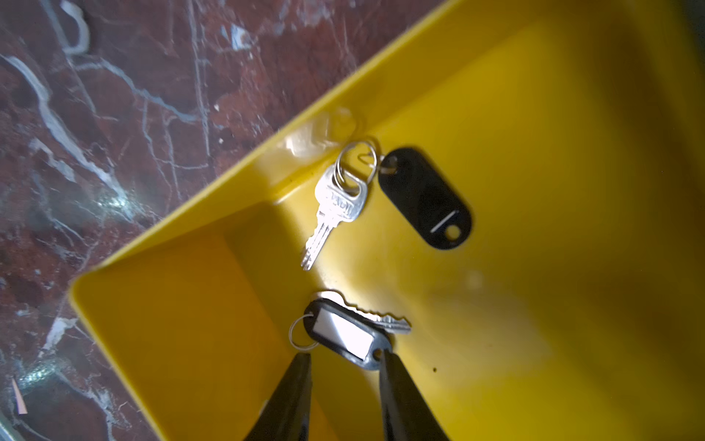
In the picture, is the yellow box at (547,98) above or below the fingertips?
above
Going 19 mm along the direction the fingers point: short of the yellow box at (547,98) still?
yep
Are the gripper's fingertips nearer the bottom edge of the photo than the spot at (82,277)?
yep
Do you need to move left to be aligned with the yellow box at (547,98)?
nope
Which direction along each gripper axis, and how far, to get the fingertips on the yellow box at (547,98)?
79 mm right; 85 mm up; 46 mm forward
